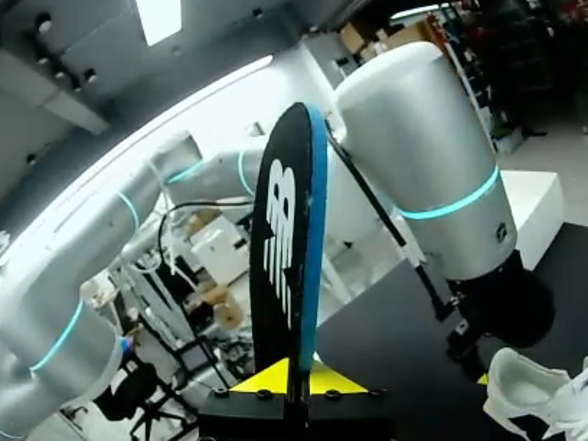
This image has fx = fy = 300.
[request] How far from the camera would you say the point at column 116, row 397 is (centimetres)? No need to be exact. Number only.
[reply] 177
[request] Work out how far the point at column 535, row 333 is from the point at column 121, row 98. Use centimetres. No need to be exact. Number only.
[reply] 532
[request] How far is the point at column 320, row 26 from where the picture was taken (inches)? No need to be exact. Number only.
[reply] 182
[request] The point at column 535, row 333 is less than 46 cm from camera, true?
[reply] Yes
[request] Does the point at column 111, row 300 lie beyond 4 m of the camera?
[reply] No
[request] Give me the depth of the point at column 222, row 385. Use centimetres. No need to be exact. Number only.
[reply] 174
